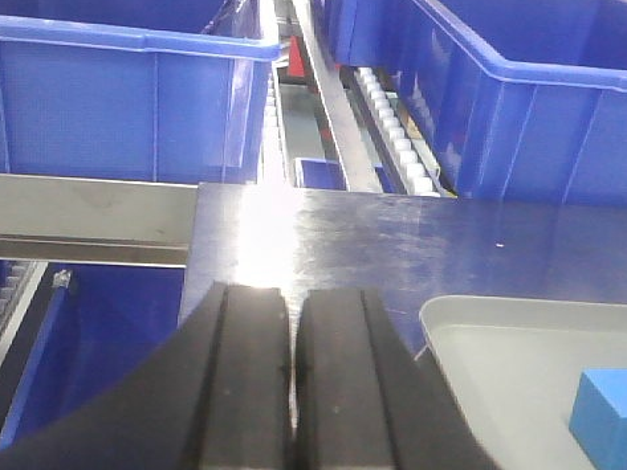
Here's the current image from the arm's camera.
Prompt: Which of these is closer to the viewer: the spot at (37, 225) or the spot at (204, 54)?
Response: The spot at (204, 54).

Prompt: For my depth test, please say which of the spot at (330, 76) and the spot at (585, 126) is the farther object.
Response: The spot at (330, 76).

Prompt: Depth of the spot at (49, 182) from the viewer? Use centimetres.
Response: 61 centimetres.

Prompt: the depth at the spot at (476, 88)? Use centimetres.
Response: 63 centimetres.

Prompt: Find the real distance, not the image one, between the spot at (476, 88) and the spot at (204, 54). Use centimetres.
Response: 26 centimetres.

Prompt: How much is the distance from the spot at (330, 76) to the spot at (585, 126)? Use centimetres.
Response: 42 centimetres.

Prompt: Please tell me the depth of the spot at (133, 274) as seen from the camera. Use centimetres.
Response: 122 centimetres.

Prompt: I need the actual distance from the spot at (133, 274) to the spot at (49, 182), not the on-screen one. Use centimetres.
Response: 63 centimetres.

